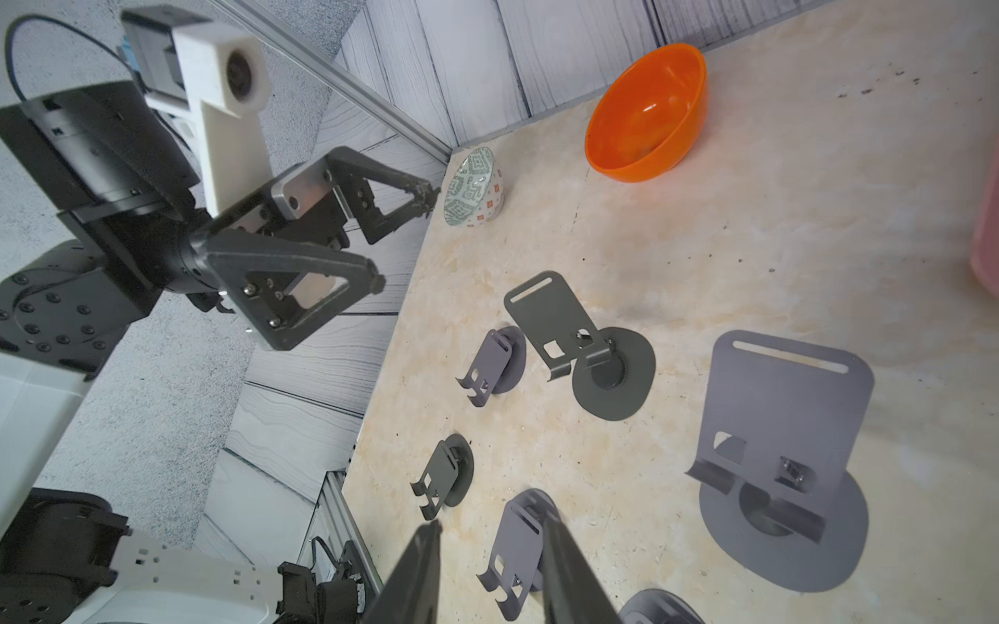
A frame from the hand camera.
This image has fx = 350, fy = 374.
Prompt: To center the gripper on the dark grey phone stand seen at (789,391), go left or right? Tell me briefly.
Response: I'm going with right.

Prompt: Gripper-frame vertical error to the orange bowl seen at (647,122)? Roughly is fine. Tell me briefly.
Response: Offset is 11 centimetres up.

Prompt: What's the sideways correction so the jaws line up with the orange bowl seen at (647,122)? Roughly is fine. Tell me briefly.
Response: Estimate: 15 centimetres to the right.

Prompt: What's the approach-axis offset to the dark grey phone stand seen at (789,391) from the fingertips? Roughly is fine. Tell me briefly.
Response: The dark grey phone stand seen at (789,391): 7 centimetres.

